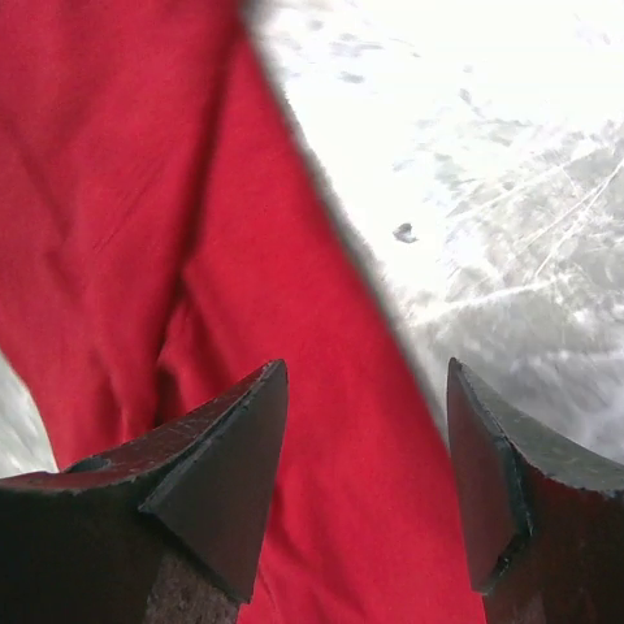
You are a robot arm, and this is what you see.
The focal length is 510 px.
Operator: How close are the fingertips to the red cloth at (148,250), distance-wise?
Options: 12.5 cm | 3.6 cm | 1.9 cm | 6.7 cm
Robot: 12.5 cm
